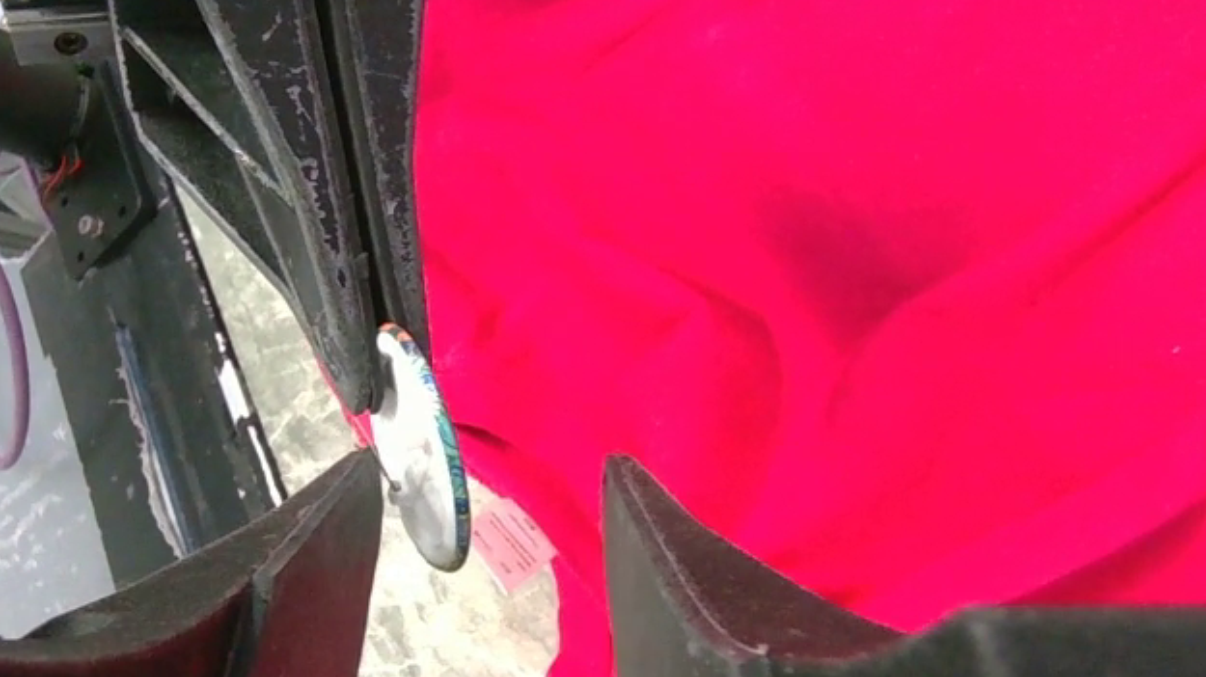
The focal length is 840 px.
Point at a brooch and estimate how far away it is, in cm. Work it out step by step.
Pixel: (427, 452)
Endpoints: (382, 328), (450, 571)
Span in the image = sqrt((450 - 382)**2 + (571 - 328)**2) = 252 px
Real span ~ 4.2 cm
Depth = focal length * real span / span in the image = 840 * 4.2 / 252 = 14.0 cm
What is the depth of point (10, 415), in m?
0.487
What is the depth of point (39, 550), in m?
0.456
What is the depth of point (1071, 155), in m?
0.228
